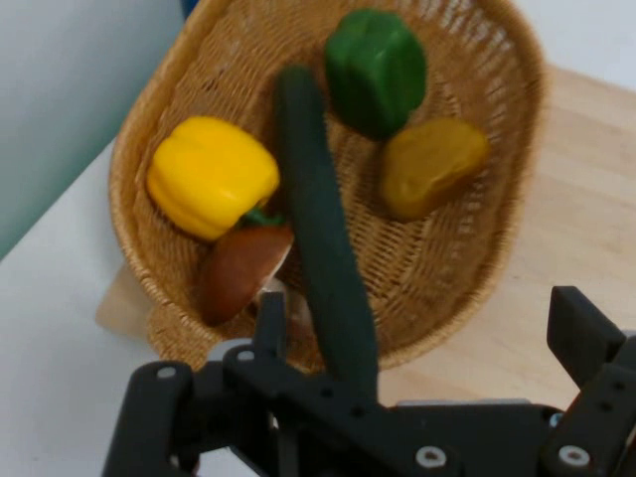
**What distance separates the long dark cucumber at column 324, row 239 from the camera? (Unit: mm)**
374

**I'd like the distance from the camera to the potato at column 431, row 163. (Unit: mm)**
423

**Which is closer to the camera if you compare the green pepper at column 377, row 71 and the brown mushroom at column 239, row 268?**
brown mushroom

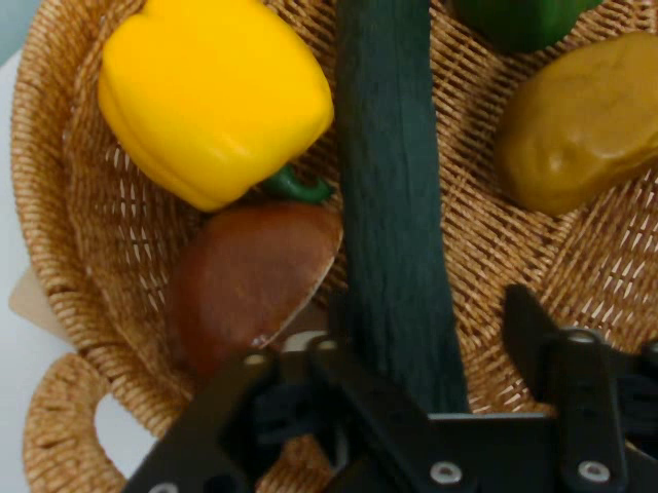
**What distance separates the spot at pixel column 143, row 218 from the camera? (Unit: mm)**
264

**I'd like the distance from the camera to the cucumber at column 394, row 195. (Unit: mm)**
219

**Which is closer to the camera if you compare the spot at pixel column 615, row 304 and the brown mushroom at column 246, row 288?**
brown mushroom at column 246, row 288

